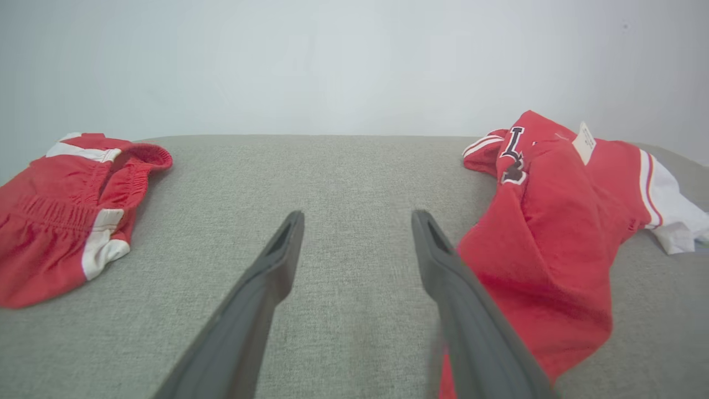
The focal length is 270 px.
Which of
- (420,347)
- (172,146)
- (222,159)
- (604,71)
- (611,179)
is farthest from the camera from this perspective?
(604,71)

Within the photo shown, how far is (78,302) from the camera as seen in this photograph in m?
0.178

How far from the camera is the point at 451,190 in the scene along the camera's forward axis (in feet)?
0.967

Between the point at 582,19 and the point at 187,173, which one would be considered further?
the point at 582,19

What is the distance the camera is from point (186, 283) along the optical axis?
193 millimetres

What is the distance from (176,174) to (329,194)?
0.191 metres

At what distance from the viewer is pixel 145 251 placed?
0.706ft

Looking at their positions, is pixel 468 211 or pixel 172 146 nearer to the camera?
pixel 468 211

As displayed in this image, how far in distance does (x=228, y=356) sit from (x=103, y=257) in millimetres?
215

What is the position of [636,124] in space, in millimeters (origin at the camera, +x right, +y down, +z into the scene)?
(719, -224, 663)

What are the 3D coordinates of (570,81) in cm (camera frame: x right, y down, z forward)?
(48.2, -29.5, 59.2)

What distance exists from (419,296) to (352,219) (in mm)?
91

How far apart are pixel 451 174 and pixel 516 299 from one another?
186 millimetres

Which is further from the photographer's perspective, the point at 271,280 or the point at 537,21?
the point at 537,21

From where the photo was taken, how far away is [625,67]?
0.582m

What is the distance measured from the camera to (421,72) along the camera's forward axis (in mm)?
559

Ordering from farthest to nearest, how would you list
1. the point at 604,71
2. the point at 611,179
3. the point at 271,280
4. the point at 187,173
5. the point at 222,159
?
the point at 604,71, the point at 222,159, the point at 187,173, the point at 611,179, the point at 271,280

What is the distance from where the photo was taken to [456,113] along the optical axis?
2.017 ft

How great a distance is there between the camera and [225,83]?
0.535 metres

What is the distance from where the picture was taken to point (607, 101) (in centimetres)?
62.3

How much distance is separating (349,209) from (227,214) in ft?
0.381

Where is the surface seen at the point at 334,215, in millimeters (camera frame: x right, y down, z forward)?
(-22, 4, 252)
